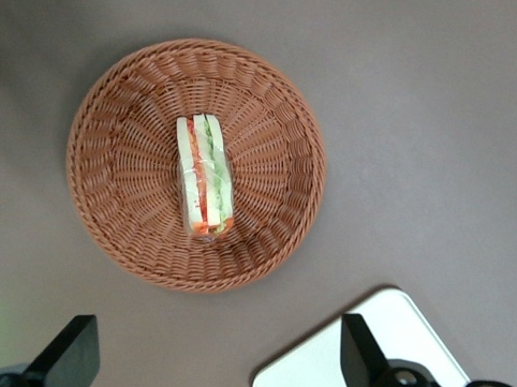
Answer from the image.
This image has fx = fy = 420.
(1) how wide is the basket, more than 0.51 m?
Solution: no
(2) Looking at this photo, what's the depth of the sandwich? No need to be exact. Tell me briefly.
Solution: 0.42 m or so.
